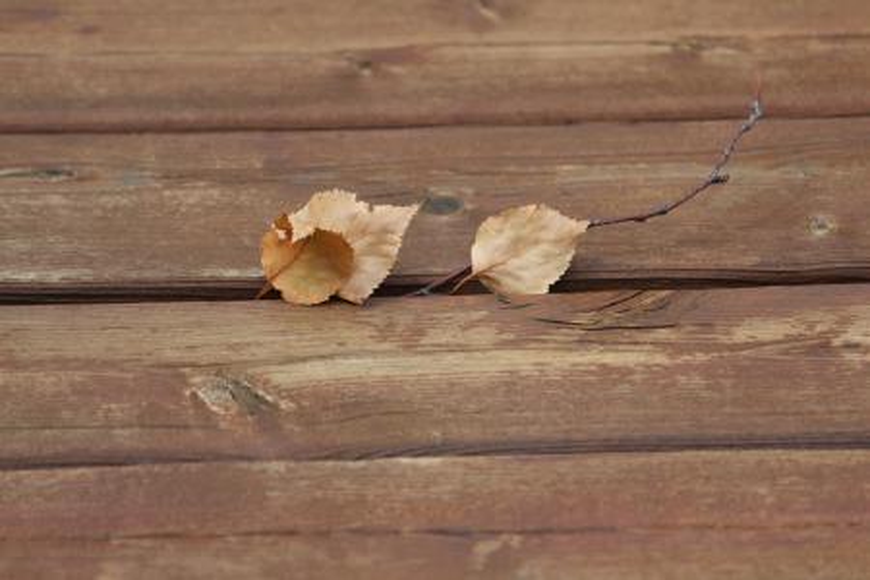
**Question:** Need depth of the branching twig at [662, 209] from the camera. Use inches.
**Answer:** about 34.7 inches

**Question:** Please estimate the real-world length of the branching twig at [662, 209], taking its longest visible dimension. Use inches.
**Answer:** about 5.6 inches

